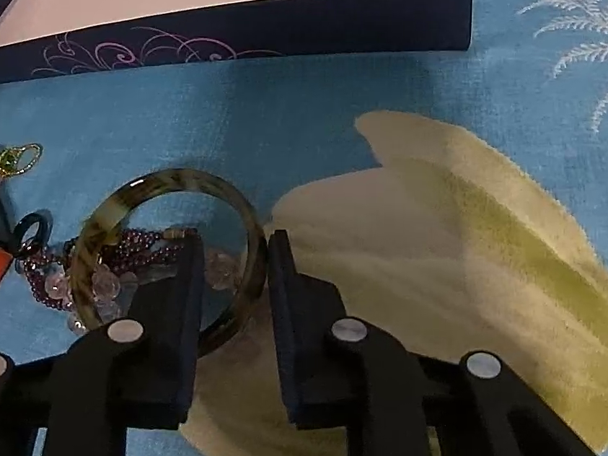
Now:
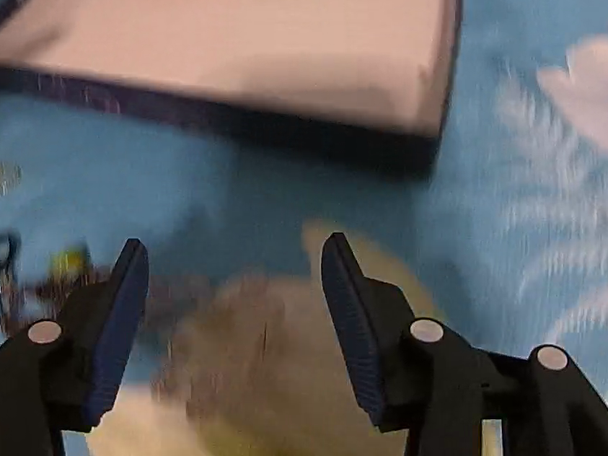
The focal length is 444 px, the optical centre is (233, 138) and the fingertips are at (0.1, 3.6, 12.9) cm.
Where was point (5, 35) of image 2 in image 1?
[3, 25]
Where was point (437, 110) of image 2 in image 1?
out of view
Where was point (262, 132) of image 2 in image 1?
[284, 39]
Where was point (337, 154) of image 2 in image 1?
[370, 35]
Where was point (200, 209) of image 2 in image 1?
[236, 131]
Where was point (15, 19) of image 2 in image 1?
[9, 10]
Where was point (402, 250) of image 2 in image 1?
[463, 113]
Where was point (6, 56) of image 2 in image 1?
[9, 40]
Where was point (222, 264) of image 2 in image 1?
[276, 180]
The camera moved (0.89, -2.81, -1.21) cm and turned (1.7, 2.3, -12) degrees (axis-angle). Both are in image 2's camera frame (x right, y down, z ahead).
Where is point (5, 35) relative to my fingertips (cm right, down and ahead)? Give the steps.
Match in image 1: (3, 25)
Lens distortion: too large to triangulate
Depth by eye: about 29.1 cm
Right of the camera: about -16.9 cm
Down from the camera: about -7.6 cm
From the fingertips = (right, down, depth) - fingertips = (-16.9, -7.6, 29.1) - (0.1, 3.6, 12.9) = (-17.0, -11.2, 16.2) cm
Between the fingers? no
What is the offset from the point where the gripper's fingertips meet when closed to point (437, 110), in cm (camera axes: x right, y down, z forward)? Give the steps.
Match in image 1: out of view, so can't triangulate
Depth by eye: about 15.6 cm
Right of the camera: about 7.8 cm
Down from the camera: about -1.1 cm
From the fingertips = (right, down, depth) - fingertips = (7.8, -1.1, 15.6) - (0.1, 3.6, 12.9) = (7.7, -4.7, 2.7) cm
Between the fingers? no
